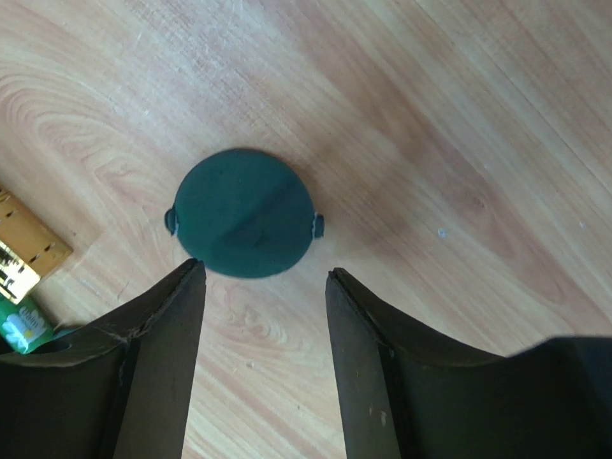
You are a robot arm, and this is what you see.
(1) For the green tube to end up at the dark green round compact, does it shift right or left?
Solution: right
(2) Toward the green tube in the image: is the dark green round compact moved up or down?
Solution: down
